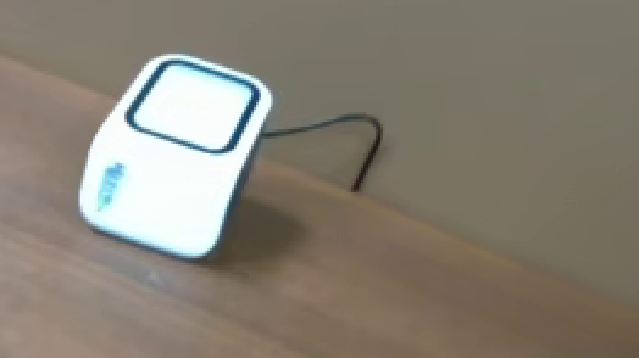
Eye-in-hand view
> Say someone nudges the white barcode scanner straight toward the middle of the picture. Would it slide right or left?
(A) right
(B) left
(A)
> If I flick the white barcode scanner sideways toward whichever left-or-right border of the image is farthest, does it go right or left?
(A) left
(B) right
(B)
